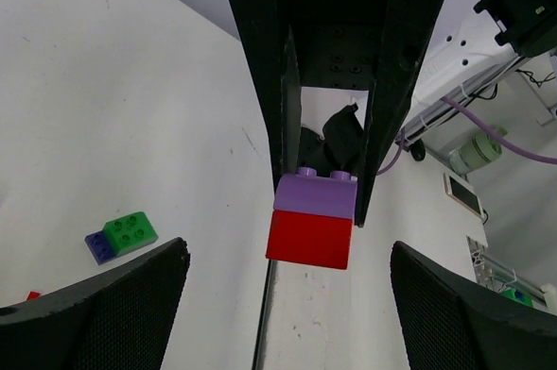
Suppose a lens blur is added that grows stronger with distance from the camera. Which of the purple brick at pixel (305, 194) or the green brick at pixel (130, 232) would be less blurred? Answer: The purple brick.
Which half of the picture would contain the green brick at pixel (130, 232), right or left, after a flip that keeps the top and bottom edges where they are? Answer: Right.
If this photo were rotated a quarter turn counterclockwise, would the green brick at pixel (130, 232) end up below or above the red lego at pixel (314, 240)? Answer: Below.
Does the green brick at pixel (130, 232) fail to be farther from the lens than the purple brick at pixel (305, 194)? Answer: No.
